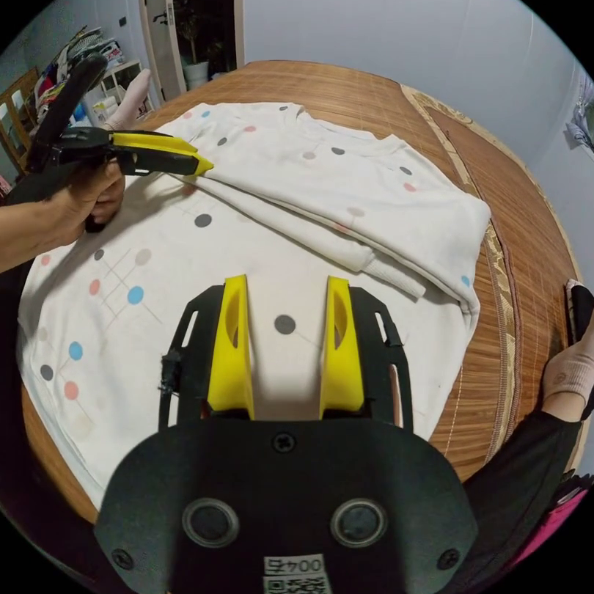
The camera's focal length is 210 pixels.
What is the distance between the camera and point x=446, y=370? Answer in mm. 155 millimetres
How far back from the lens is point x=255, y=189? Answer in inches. 8.2 inches
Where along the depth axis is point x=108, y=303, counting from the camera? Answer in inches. 6.2 inches
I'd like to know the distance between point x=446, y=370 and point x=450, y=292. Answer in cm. 7.4 centimetres
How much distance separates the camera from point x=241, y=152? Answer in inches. 9.6 inches
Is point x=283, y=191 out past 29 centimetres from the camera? nope
